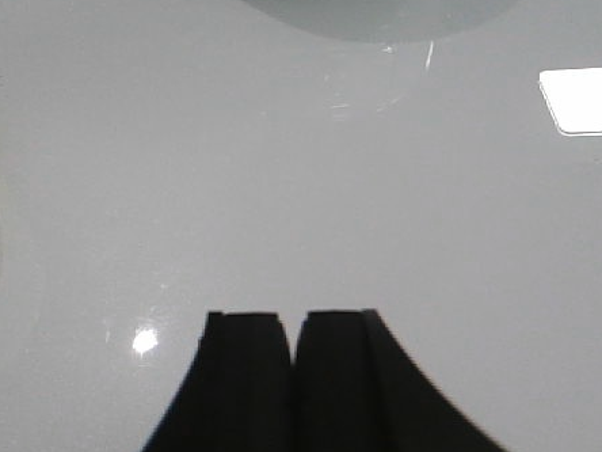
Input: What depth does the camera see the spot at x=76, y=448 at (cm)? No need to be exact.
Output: The depth is 31 centimetres.
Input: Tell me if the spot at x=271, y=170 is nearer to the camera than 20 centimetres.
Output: No.
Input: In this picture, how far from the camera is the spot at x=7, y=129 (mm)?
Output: The camera is 463 millimetres from the spot at x=7, y=129.
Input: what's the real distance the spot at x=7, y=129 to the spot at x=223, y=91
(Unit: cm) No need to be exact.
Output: About 15 centimetres apart.
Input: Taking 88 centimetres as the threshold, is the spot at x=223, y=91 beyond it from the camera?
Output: No.
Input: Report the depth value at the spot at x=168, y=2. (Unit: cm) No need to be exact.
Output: About 57 centimetres from the camera.
